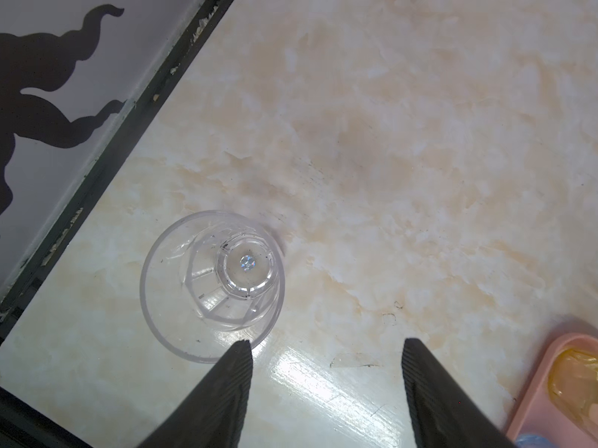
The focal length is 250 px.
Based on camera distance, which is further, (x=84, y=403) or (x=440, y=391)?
(x=84, y=403)

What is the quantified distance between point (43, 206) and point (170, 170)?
0.148m

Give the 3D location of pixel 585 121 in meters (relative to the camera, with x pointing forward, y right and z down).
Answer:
(0.229, 0.302, -0.101)

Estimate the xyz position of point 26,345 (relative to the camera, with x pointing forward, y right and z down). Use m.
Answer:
(0.253, -0.238, 0.100)

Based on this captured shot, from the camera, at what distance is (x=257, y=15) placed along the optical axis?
249 millimetres

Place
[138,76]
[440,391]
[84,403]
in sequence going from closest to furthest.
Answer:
[440,391] → [84,403] → [138,76]

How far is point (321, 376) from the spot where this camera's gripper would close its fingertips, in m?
0.168

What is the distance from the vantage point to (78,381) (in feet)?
0.822

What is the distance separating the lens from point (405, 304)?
0.774ft

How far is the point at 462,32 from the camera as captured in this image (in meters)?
0.238

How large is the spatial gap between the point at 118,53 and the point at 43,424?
32.6 cm

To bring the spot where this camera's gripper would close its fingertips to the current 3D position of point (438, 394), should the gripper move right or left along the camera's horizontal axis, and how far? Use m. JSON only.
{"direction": "right", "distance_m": 0.028}

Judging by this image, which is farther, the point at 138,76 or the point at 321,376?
the point at 138,76

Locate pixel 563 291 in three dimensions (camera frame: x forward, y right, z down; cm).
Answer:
(22.8, 26.6, 6.4)

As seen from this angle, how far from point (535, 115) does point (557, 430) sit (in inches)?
11.48

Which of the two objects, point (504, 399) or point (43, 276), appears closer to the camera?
point (504, 399)

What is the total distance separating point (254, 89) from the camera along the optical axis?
24.7 centimetres

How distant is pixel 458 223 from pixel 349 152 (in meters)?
0.127

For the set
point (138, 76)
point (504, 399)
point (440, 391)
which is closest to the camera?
point (440, 391)

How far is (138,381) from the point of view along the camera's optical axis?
0.248 metres

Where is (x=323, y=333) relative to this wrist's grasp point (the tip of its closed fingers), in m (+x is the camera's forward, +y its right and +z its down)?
(0.144, 0.015, 0.049)

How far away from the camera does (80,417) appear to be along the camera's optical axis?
250mm

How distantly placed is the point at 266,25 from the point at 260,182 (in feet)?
0.483

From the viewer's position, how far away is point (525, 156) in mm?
232

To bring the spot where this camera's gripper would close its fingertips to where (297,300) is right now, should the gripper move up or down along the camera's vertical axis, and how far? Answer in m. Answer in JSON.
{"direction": "down", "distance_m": 0.020}

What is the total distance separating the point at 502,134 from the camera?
0.234m

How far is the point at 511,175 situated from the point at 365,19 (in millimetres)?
211
